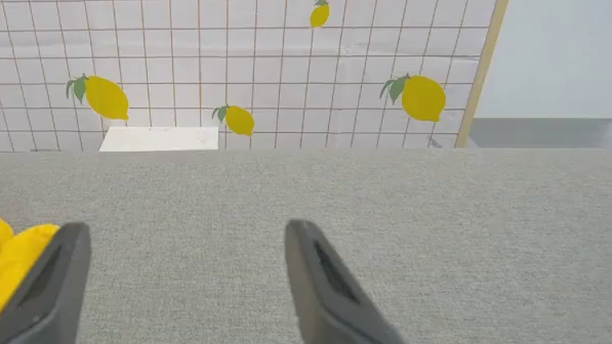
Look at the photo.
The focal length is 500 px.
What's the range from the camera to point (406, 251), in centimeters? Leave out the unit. 35
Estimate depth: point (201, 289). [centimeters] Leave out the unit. 29
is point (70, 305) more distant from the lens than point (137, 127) Nope
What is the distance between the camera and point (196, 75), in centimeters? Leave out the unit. 91
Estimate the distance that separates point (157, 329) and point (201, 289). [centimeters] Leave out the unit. 4
